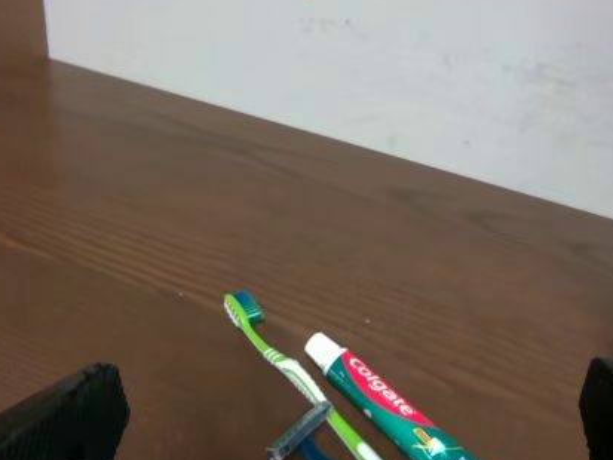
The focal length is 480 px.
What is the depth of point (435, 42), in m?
0.549
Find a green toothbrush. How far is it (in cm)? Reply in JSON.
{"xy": [244, 310], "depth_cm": 32.7}
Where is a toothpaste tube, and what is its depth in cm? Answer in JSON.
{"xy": [389, 411], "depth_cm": 27.2}
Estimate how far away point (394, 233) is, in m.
0.470
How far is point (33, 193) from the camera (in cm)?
40.9
